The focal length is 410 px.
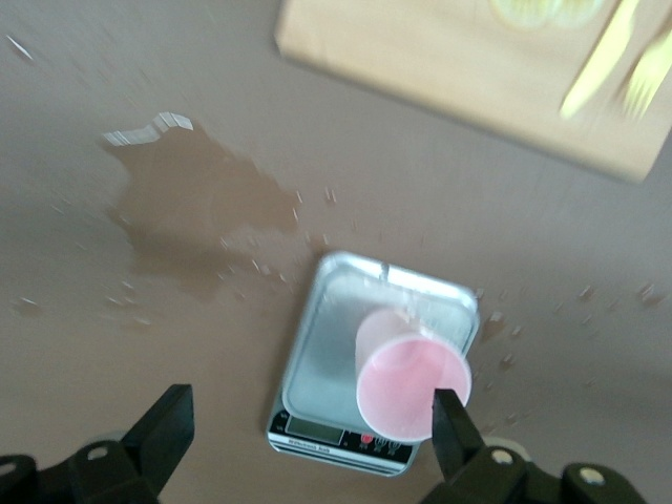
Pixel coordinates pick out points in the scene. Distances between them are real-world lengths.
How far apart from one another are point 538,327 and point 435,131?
214 mm

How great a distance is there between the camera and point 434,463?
16.83 inches

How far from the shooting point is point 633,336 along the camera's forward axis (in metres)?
0.403

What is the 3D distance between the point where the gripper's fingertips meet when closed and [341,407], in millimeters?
212

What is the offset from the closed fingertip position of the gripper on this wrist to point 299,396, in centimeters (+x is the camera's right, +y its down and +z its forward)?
(-2.4, 6.1, 19.2)

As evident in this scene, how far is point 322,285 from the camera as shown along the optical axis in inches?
13.09

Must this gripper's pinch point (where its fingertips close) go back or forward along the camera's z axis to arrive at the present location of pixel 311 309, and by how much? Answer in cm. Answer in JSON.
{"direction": "forward", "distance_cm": 17.4}

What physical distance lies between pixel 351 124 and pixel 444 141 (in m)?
0.081

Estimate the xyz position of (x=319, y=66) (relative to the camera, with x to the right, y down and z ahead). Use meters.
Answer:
(-0.015, -0.149, 0.319)

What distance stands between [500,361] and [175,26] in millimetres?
411

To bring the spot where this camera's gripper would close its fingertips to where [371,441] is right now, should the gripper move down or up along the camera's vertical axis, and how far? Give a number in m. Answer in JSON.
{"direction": "down", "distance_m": 0.118}

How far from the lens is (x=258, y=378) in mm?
391

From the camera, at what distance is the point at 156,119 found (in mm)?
328

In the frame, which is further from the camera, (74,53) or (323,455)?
(323,455)

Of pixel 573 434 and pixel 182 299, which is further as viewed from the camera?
pixel 573 434

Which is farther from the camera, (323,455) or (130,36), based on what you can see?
(323,455)

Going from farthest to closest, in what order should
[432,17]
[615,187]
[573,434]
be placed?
[573,434], [615,187], [432,17]

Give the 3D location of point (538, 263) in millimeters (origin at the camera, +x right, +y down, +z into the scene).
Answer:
(185, 6, 377)

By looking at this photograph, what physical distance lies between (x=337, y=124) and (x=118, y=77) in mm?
177

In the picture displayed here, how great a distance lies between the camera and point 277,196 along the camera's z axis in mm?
349

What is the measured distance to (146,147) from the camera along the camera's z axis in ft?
1.093

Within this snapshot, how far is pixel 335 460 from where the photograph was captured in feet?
1.300

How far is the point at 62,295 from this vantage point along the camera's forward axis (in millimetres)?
360

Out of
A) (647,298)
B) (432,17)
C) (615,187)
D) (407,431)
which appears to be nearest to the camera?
(407,431)

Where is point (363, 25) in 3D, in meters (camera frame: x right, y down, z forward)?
(0.019, -0.176, 0.308)

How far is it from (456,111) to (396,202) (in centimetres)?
8.8

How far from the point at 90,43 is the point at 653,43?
43.6 centimetres
